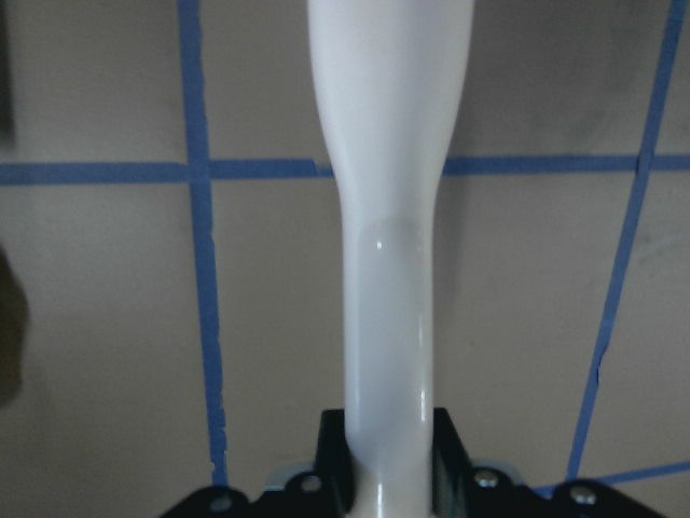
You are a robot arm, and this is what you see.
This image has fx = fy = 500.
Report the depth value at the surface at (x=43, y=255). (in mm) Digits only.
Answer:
235
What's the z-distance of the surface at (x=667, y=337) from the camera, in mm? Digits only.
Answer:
336
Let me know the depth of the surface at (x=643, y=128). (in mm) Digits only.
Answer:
278
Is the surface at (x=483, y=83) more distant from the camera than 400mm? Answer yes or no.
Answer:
No.
